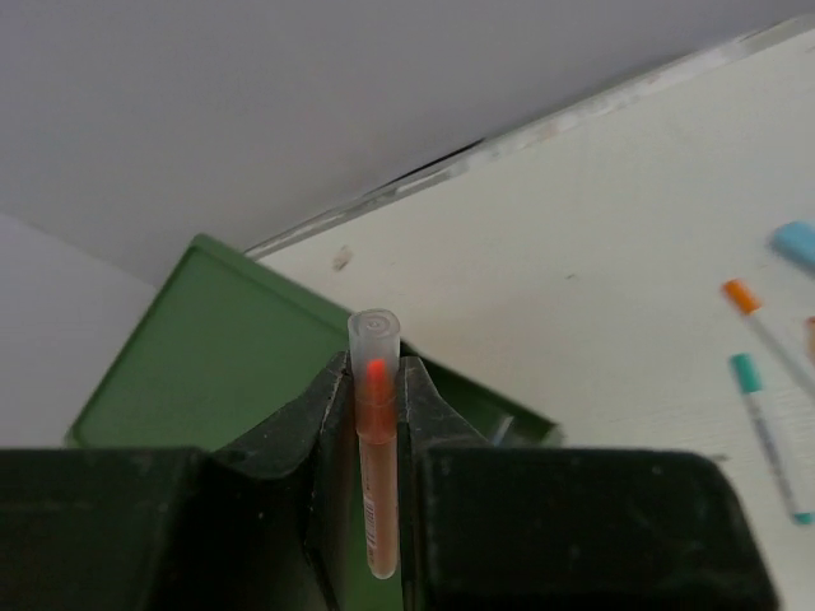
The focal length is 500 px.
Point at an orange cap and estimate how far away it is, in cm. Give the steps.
Location: (734, 289)
Edge pixels: (727, 281), (754, 311)
Span in pixels = √((754 - 727)² + (311 - 281)²) = 40 px
True span ≈ 3.1 cm
Distance from the camera = focal length · true span / span in pixels = 500 · 3.1 / 40 = 38.8 cm
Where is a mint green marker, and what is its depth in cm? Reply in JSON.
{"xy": [787, 484], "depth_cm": 35.4}
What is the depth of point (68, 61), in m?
0.428
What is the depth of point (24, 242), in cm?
56.9
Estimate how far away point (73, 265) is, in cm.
61.8
